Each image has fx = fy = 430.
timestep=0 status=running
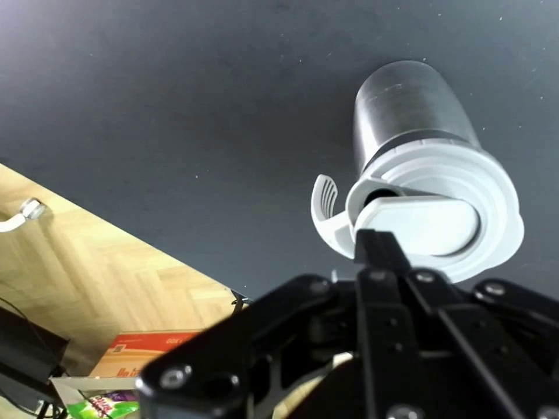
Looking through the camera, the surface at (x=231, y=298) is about 1.591m away.
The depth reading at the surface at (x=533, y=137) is 0.425m.
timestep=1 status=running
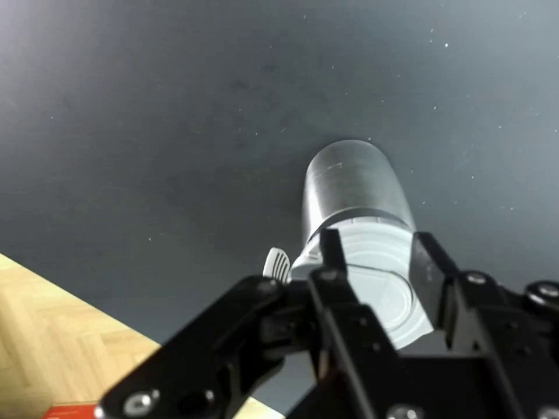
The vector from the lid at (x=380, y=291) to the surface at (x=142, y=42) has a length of 0.358m.
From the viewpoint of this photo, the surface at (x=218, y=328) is 0.102m away.
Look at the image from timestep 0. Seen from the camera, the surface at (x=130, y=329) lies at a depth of 1.772m.
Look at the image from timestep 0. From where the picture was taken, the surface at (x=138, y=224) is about 0.567m away.
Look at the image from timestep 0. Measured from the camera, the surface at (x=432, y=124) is 0.248m away.
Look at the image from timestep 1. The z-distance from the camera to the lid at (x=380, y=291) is 0.238m.
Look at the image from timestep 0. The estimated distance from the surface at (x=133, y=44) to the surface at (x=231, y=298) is 1.241m.
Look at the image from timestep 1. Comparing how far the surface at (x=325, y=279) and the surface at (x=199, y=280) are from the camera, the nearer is the surface at (x=325, y=279).
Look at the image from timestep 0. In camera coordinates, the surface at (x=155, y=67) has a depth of 0.463m.
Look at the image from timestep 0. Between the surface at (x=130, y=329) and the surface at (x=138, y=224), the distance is 1.361m.
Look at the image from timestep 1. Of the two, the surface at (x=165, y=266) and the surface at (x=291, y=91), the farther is the surface at (x=165, y=266).
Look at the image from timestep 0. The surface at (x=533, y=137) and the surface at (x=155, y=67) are 0.401m apart.
